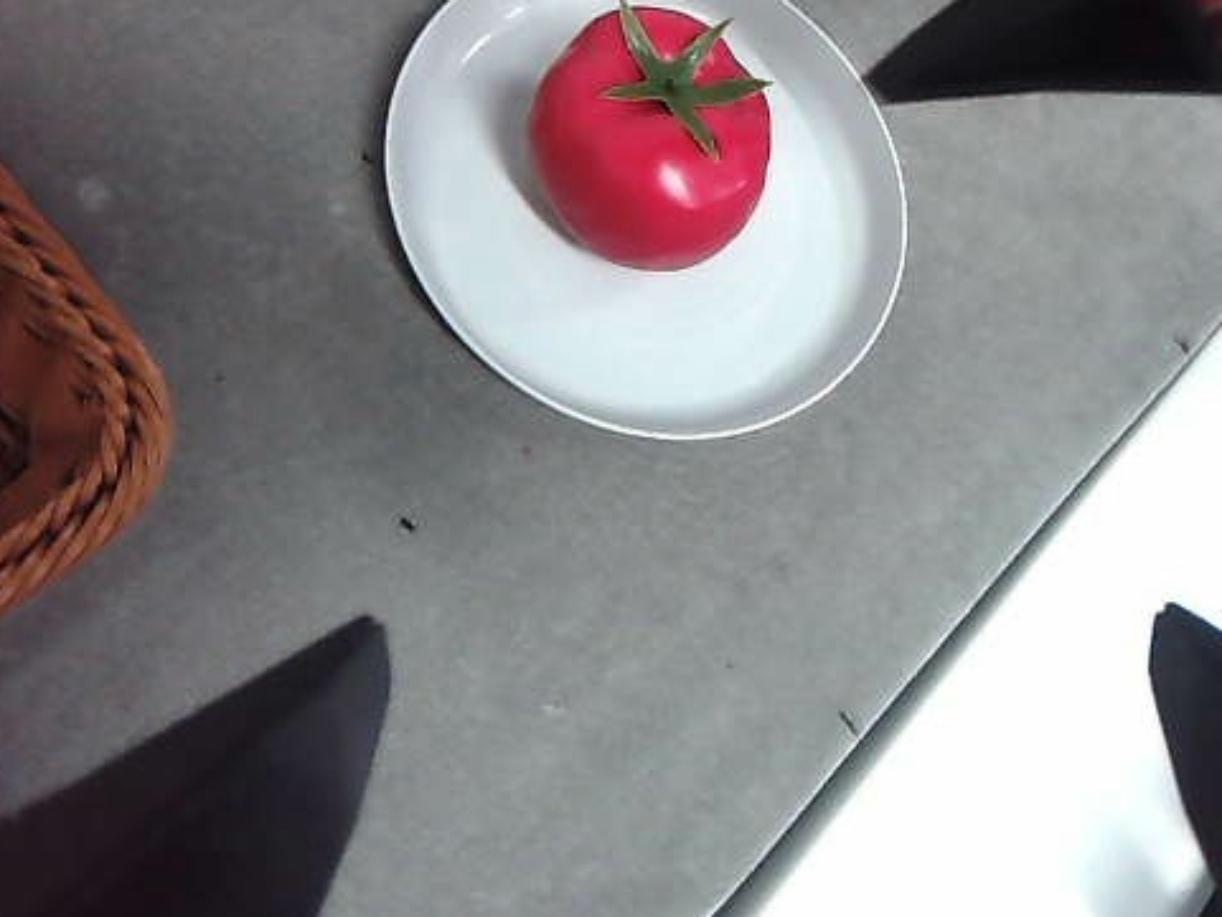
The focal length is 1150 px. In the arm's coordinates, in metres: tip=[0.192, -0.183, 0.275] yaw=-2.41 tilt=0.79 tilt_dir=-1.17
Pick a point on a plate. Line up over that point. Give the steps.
Plate: pixel (783, 351)
Spot straight below the gripper: (514, 764)
Offset right in the picture ≈ 0.083 m
Offset up in the picture ≈ 0.142 m
Picture right, in the arm's axes = (cos(yaw), sin(yaw)) = (cos(-2.41), sin(-2.41)) = (-0.744, -0.668)
Picture up, in the arm's axes = (-sin(yaw), cos(yaw)) = (0.668, -0.744)
Move = offset right * picture right + offset up * picture up = 0.083 * (-0.744, -0.668) + 0.142 * (0.668, -0.744) = (0.033, -0.161) m
New position = tip + move = (0.192, -0.183) + (0.033, -0.161) = (0.225, -0.344) m
Length of the move = sqrt(0.033^2 + (-0.161)^2) = 0.164 m
Lined up before the move (within 0.02 m)? 0.164 >= 0.02, so no
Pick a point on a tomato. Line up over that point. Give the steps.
Tomato: pixel (651, 135)
Spot straight below the gripper: (514, 764)
Offset right in the picture ≈ 0.019 m
Offset up in the picture ≈ 0.181 m
Picture right, in the arm's axes = (cos(yaw), sin(yaw)) = (cos(-2.41), sin(-2.41)) = (-0.744, -0.668)
Picture up, in the arm's axes = (-sin(yaw), cos(yaw)) = (0.668, -0.744)
Move = offset right * picture right + offset up * picture up = 0.019 * (-0.744, -0.668) + 0.181 * (0.668, -0.744) = (0.107, -0.147) m
New position = tip + move = (0.192, -0.183) + (0.107, -0.147) = (0.299, -0.330) m
Length of the move = sqrt(0.107^2 + (-0.147)^2) = 0.182 m
Lined up before the move (within 0.02 m)? 0.182 >= 0.02, so no
